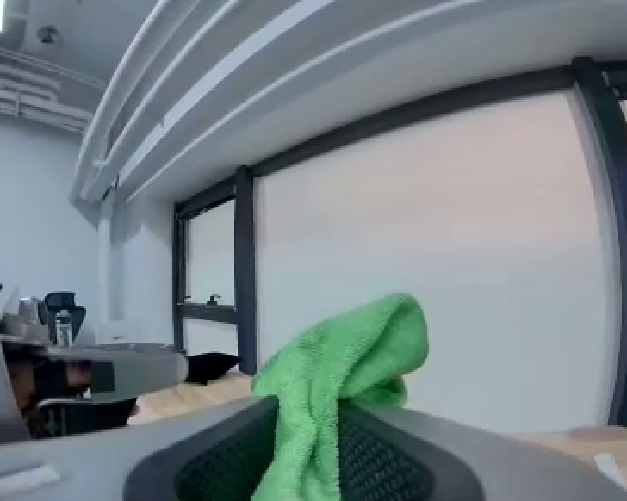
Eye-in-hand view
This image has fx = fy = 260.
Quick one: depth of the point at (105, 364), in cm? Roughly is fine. 12 cm
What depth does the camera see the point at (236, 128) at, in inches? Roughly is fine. 44 in
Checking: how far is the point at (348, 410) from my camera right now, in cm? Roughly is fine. 9 cm
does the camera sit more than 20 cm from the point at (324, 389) no
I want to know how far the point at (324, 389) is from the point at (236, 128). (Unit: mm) 1247 mm
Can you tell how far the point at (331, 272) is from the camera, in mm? 1148 mm
